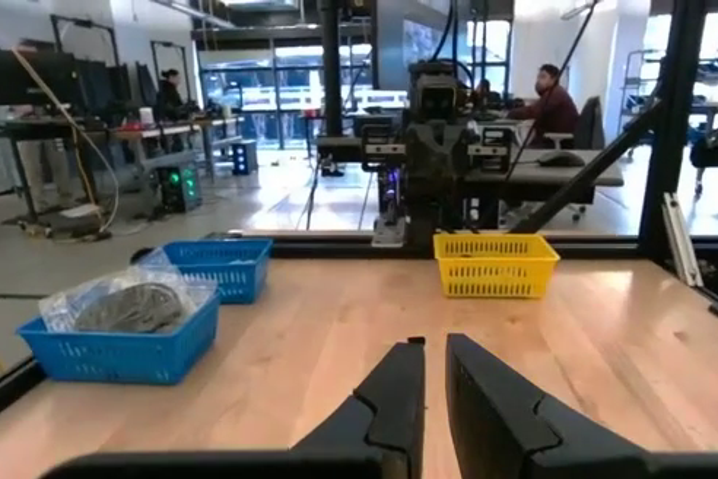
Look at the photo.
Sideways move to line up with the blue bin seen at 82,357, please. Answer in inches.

left: 11.4 inches

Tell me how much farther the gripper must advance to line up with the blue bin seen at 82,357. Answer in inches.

approximately 10.9 inches

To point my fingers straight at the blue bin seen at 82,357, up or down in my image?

down

